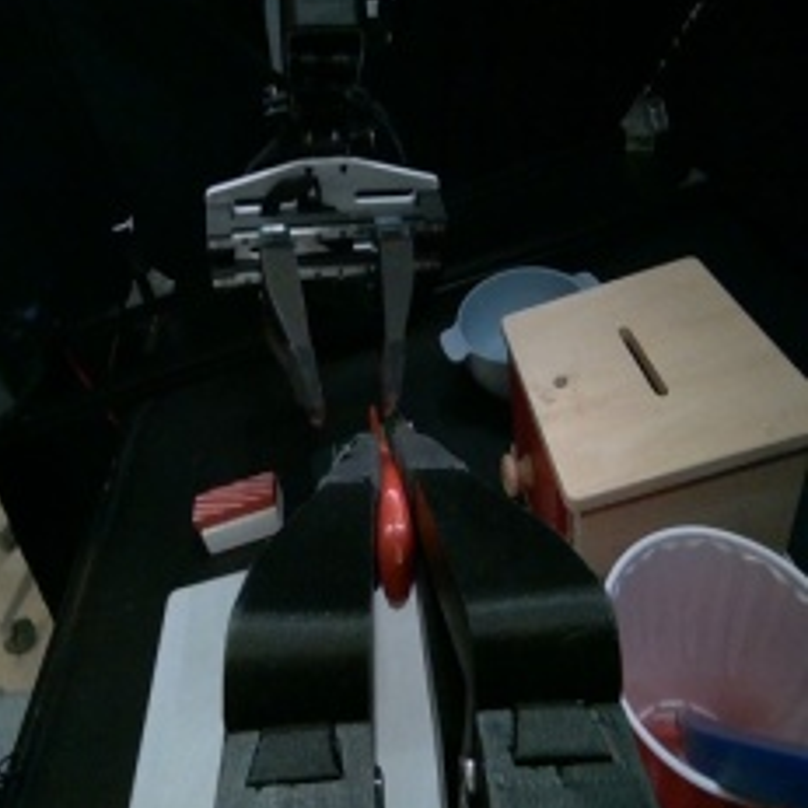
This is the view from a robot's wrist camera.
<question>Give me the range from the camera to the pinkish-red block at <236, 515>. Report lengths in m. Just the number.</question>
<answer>0.506</answer>
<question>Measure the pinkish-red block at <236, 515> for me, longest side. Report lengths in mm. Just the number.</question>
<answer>83</answer>
